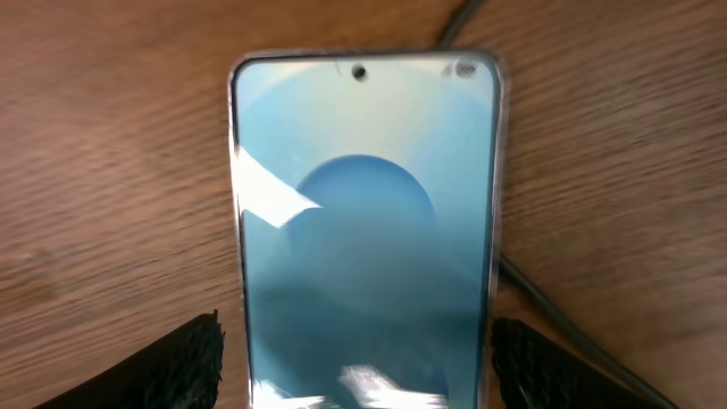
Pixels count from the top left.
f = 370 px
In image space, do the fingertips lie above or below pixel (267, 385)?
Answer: above
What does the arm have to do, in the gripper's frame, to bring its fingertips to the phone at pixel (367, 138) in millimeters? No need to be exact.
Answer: right by 2, up by 47, forward by 19
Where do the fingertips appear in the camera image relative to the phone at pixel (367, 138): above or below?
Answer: below
